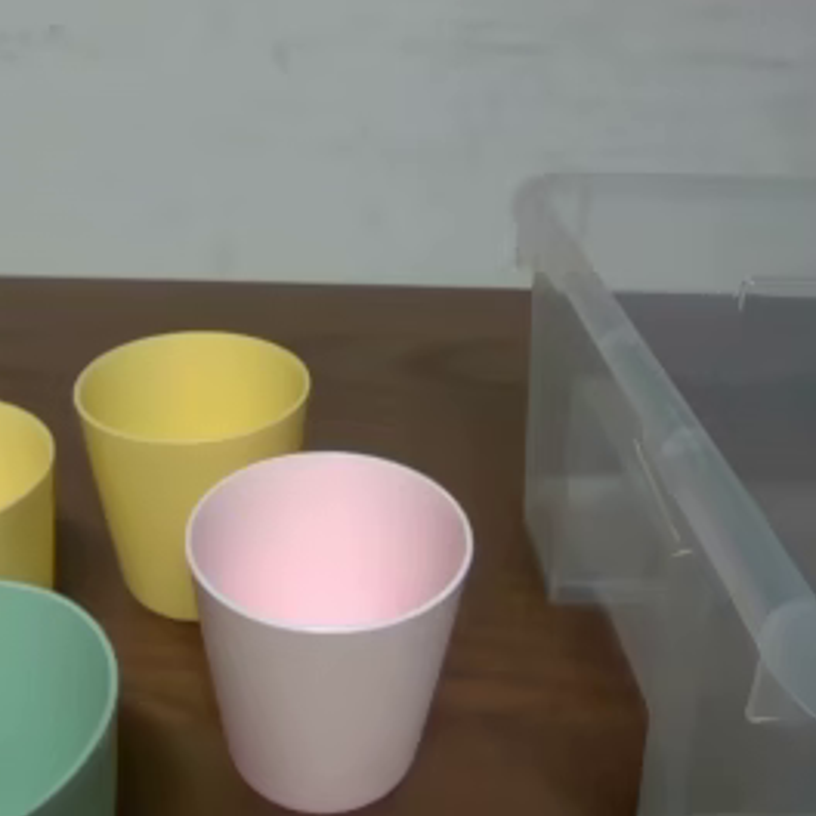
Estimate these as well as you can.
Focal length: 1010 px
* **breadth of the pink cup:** 7 cm.
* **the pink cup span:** 10 cm.
